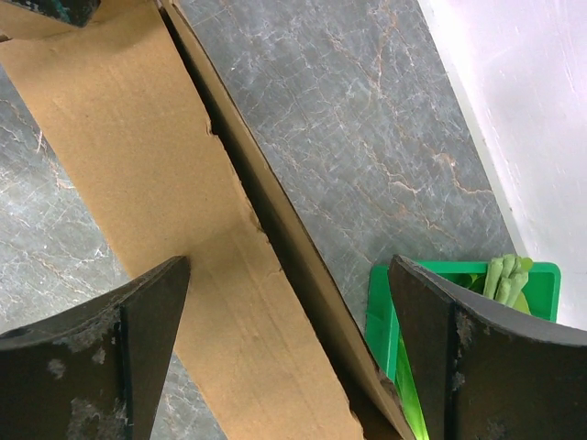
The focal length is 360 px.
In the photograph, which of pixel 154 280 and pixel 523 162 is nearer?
pixel 154 280

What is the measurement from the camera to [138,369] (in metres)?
0.103

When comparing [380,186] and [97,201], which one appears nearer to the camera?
[97,201]

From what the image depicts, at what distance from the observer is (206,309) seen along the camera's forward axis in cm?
15.5

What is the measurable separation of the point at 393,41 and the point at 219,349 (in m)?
0.375

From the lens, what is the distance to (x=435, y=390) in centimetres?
10.5

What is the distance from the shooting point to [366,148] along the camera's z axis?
0.389 metres

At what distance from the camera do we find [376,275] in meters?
0.388

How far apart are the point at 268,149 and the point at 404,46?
20.1cm

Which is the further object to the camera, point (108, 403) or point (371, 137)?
point (371, 137)

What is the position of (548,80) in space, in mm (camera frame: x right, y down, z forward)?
(266, -145, 367)

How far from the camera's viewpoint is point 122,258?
0.482 feet

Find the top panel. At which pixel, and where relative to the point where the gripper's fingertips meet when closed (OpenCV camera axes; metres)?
[157,175], offset (-0.052, -0.036, -0.006)

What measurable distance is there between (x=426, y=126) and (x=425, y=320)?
35.5 cm

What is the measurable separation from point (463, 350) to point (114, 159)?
0.136m

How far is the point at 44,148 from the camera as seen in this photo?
0.282 metres

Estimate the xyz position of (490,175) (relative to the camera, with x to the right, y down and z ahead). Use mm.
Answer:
(256, -58, 459)

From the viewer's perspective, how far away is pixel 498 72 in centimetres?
40.4
